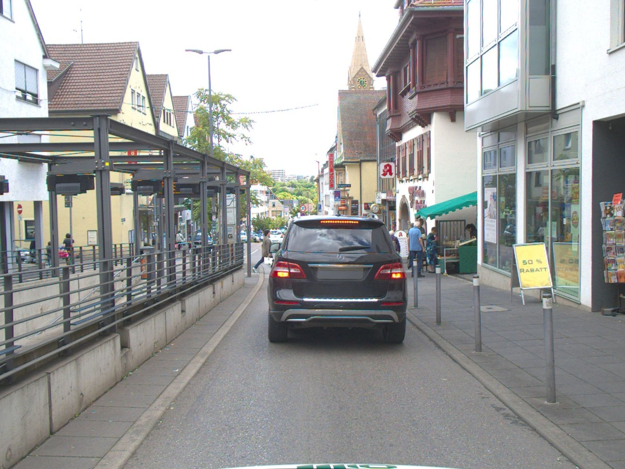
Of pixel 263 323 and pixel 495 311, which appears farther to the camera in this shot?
pixel 495 311

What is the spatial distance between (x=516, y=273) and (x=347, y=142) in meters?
48.0

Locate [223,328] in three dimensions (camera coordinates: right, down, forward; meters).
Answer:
(-1.41, 1.42, 10.06)

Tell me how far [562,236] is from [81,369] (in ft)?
32.1

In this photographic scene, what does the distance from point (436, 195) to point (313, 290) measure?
1610 centimetres

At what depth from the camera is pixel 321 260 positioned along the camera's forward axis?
317 inches

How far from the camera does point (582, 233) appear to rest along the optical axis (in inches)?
435

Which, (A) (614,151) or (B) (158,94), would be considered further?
(B) (158,94)

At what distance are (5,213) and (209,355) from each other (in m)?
20.0

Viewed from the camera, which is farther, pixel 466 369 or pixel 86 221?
pixel 86 221

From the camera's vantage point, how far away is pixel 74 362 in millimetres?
5008

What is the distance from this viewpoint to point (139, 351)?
6.87m

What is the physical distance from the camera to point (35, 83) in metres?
27.1

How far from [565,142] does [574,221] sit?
4.59 feet

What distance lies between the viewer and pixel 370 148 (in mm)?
59694

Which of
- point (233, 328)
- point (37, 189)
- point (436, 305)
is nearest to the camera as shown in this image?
point (233, 328)

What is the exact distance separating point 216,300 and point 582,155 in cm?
723

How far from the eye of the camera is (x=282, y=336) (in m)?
8.61

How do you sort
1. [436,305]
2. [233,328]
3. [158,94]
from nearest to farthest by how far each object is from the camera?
[233,328] < [436,305] < [158,94]

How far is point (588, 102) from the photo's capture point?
1075 centimetres

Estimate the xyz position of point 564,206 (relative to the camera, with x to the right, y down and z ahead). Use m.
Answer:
(4.74, -0.51, 11.85)

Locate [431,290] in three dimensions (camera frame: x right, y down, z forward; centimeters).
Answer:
(302, 136, 1602)

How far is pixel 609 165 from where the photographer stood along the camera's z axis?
10581mm
